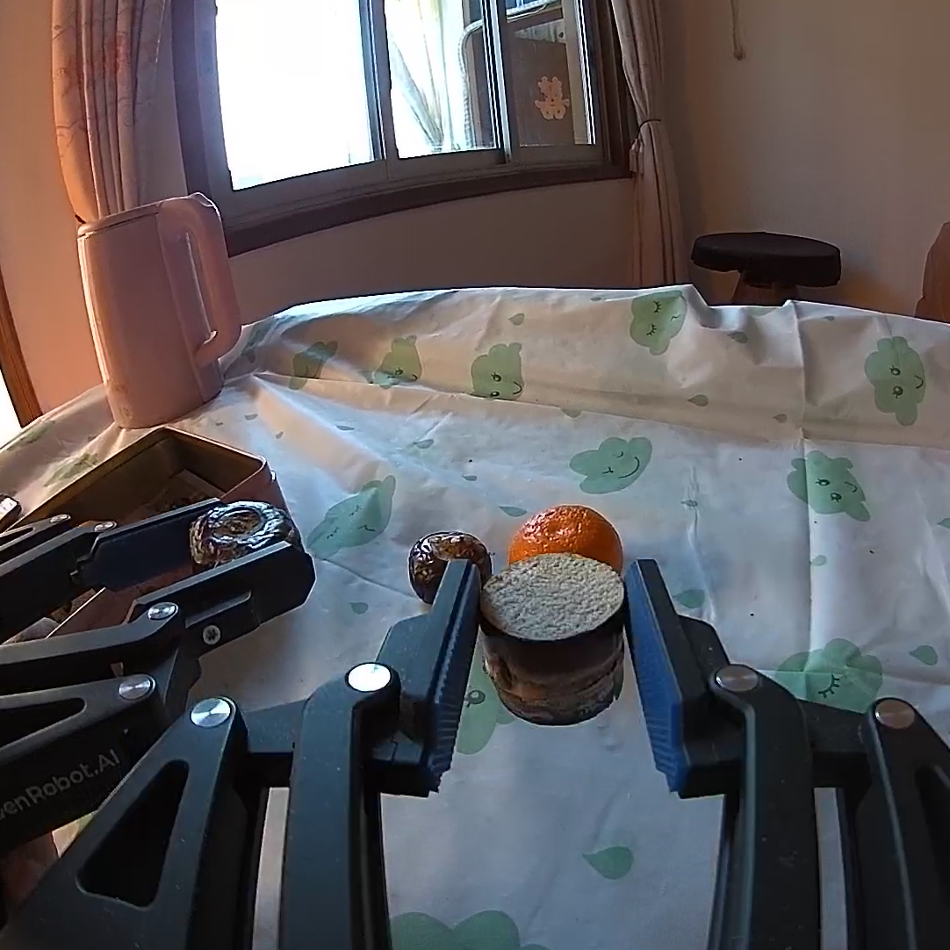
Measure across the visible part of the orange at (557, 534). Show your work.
Physical size ≈ 4.3 cm
Edges: (517, 531), (621, 541)
Apparent size = √((621 − 517)² + (541 − 531)²) = 104 px
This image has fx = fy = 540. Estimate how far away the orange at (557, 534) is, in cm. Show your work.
Depth = focal length × physical size / apparent size = 540 × 4.3 / 104 = 22.3 cm
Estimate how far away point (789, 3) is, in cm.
159.2
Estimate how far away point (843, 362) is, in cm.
31.8
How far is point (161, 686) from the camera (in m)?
0.076
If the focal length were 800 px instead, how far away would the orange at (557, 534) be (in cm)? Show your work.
Depth = focal length × physical size / apparent size = 800 × 4.3 / 104 = 33.1 cm
